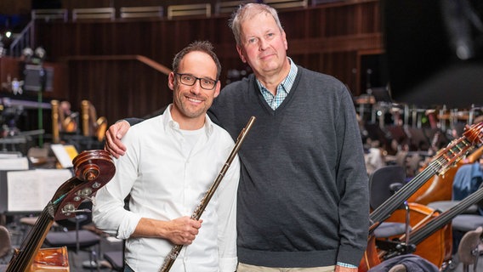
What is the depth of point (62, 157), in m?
5.328
